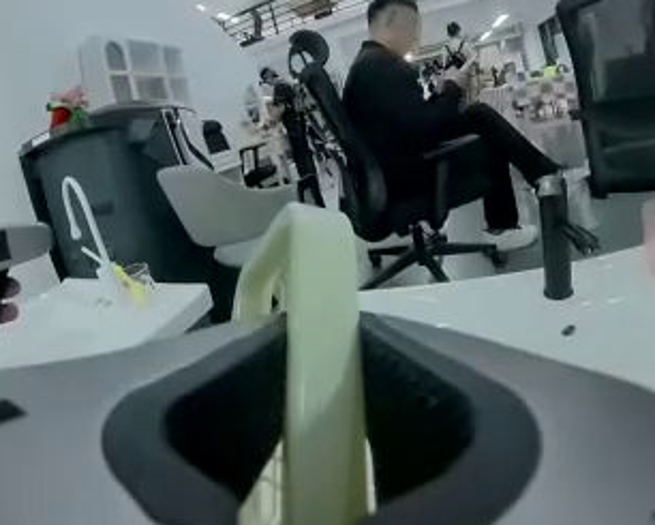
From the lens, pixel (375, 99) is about 94.6 cm away.
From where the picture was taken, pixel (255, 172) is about 350.3 cm away.
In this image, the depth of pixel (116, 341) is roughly 62.2 cm.
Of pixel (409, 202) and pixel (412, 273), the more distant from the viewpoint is pixel (412, 273).
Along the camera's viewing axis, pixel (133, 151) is 100.0 cm out.
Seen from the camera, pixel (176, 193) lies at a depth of 89.6 cm.
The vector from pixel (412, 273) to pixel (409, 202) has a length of 54.8 cm.
